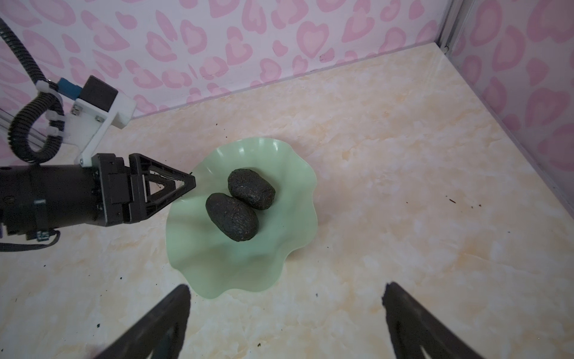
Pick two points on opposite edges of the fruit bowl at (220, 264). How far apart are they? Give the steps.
True size ≈ 21.0 cm
Edge pixels: (184, 275), (302, 159)
Apparent size = sqrt((302 - 184)^2 + (275 - 159)^2) = 165 px
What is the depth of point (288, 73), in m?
0.527
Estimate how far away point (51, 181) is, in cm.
17.5
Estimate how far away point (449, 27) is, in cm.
43.4
